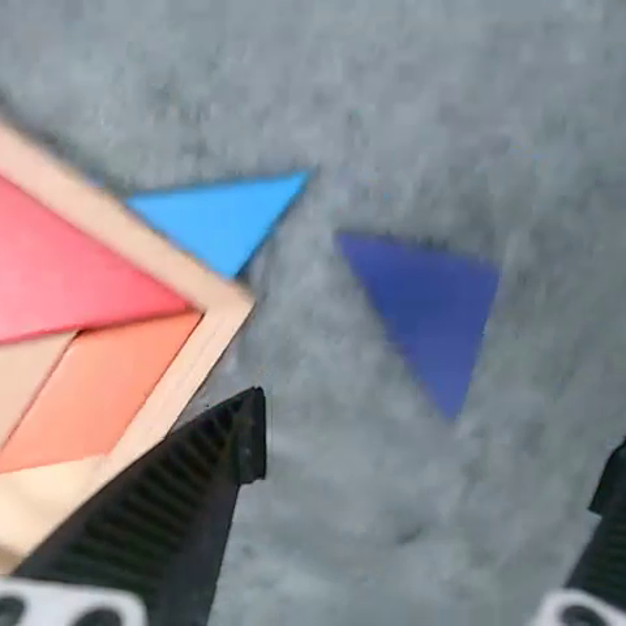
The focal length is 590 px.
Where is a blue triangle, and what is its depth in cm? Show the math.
Position in the image: (218, 222)
Edges: (216, 186), (227, 275)
Size in pixels = √((227 - 216)² + (275 - 186)²) = 90 px
Real size ≈ 2.4 cm
Depth = focal length × real size / size in pixels = 590 × 2.4 / 90 = 15.7 cm
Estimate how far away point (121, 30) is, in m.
0.151
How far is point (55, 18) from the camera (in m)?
0.149
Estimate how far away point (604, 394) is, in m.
0.188
